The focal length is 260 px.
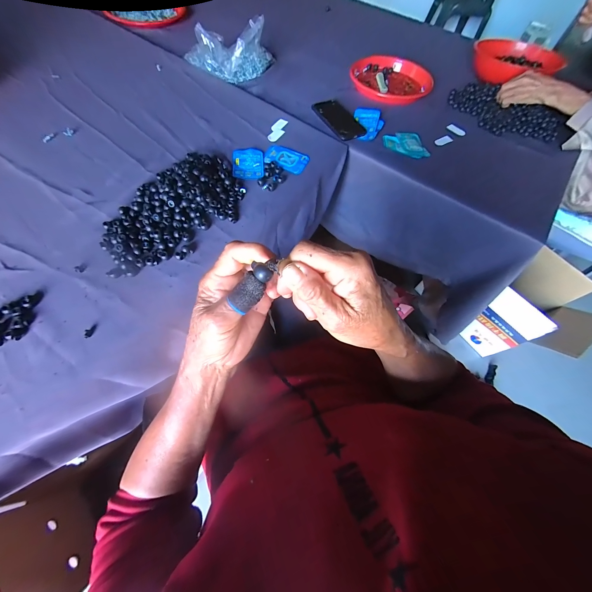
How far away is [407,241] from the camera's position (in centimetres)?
71.3

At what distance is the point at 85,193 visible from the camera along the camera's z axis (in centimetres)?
49.9

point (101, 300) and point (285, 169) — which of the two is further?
point (285, 169)

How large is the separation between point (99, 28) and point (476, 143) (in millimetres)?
1147

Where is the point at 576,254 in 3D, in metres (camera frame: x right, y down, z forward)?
(0.925, -0.137, 0.847)

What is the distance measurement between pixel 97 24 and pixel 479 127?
117.2cm

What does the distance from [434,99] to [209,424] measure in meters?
0.99

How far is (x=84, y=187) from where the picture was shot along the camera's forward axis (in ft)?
1.66

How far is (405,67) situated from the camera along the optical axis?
2.575ft

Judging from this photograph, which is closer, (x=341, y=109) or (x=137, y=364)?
(x=137, y=364)

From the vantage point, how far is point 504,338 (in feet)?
2.73

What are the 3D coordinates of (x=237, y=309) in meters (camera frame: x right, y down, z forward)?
(-0.046, 0.011, 0.202)

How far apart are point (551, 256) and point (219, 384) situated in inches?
41.59

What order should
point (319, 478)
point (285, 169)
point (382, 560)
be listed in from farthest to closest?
point (285, 169) → point (319, 478) → point (382, 560)

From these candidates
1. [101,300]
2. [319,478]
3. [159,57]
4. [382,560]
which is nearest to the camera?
[382,560]

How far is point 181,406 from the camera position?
0.24 m

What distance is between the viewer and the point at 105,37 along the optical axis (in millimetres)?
776

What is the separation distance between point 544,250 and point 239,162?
949 millimetres

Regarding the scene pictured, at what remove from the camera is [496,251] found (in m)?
0.56

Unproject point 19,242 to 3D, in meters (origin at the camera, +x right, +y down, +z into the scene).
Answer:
(-0.480, -0.093, 0.446)

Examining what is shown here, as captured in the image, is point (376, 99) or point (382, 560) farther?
point (376, 99)

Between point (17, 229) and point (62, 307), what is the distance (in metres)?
0.20

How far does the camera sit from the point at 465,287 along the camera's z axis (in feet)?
2.24
